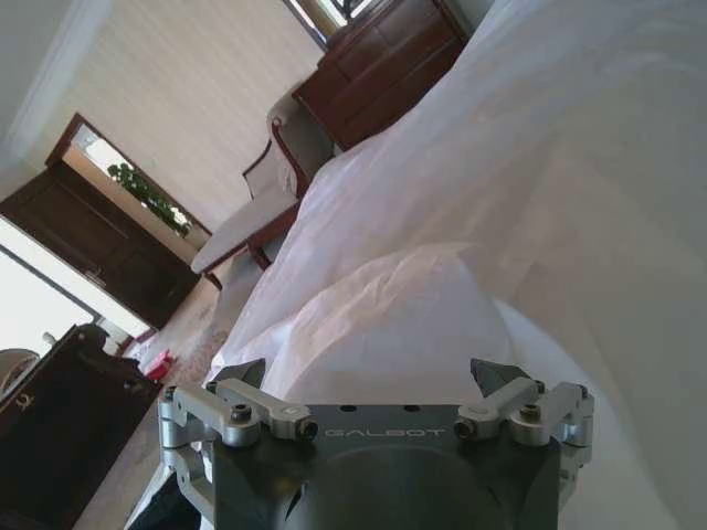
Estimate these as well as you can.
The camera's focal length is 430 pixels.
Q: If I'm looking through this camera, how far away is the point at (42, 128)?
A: Approximately 4.23 metres.
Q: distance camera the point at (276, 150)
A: Roughly 3.09 metres from the viewpoint.
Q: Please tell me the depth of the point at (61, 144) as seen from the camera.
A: It's 4.30 metres away.
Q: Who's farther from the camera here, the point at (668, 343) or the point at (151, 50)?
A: I think the point at (151, 50).
